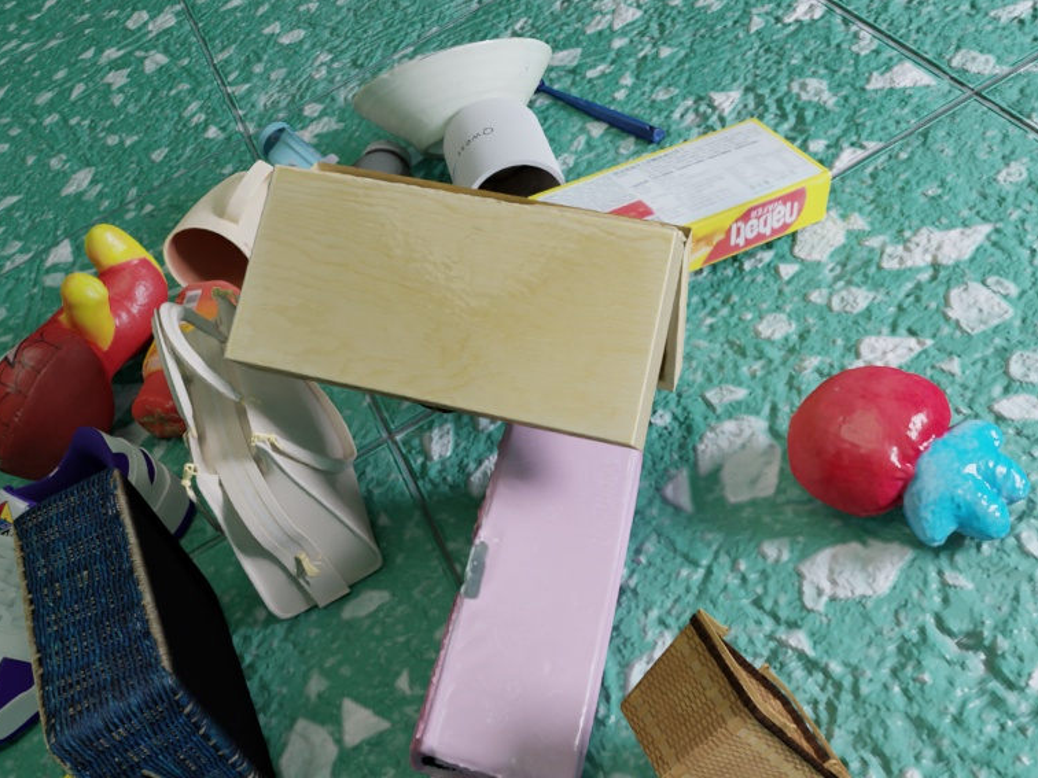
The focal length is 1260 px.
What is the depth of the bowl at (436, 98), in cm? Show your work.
Edge pixels: (382, 129), (537, 39)
Physical size ≈ 15.3 cm
Size in pixels = sqrt((537 - 382)^2 + (129 - 39)^2) = 179 px
Depth = focal length * physical size / size in pixels = 1260 * 15.3 / 179 = 107.7 cm
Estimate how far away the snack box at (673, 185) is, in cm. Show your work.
Edge pixels: (535, 196), (829, 170)
Physical size ≈ 20.6 cm
Size in pixels = sqrt((829 - 535)^2 + (196 - 170)^2) = 295 px
Depth = focal length * physical size / size in pixels = 1260 * 20.6 / 295 = 88.0 cm
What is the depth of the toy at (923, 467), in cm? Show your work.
Edge pixels: (797, 409), (1024, 499)
Physical size ≈ 13.7 cm
Size in pixels = sqrt((1024 - 797)^2 + (499 - 409)^2) = 244 px
Depth = focal length * physical size / size in pixels = 1260 * 13.7 / 244 = 70.7 cm
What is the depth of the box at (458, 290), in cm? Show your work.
Edge pixels: (251, 252), (682, 343)
Physical size ≈ 26.8 cm
Size in pixels = sqrt((682 - 251)^2 + (343 - 252)^2) = 441 px
Depth = focal length * physical size / size in pixels = 1260 * 26.8 / 441 = 76.6 cm
